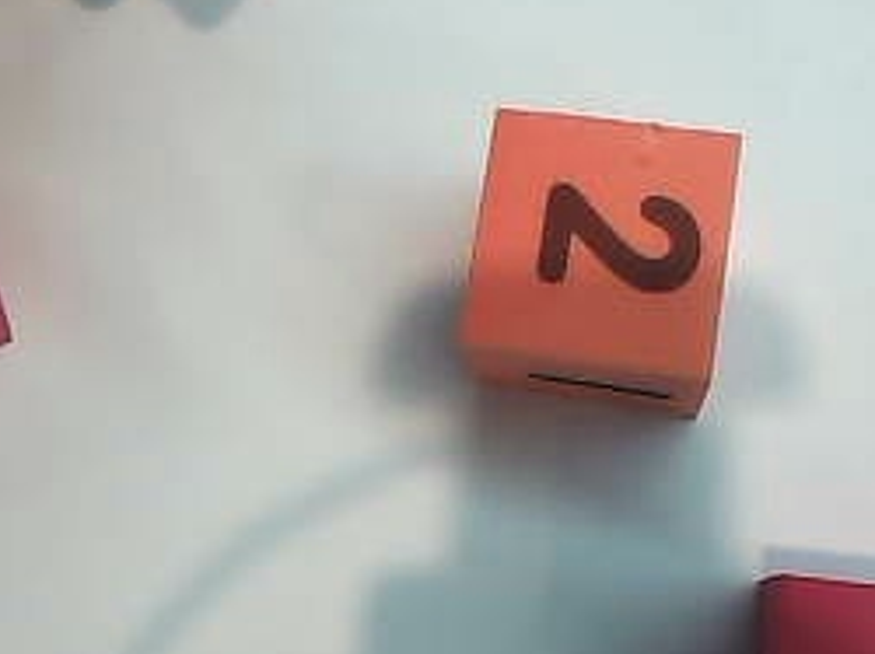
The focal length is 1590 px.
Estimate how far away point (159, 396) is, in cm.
36.9
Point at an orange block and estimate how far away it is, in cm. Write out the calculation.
Pixel: (603, 239)
Opposite edges: (477, 241), (723, 276)
Apparent size = sqrt((723 - 477)^2 + (276 - 241)^2) = 248 px
Physical size ≈ 4.9 cm
Distance = focal length * physical size / apparent size = 1590 * 4.9 / 248 = 31.4 cm
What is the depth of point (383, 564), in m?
0.353
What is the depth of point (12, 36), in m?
0.396
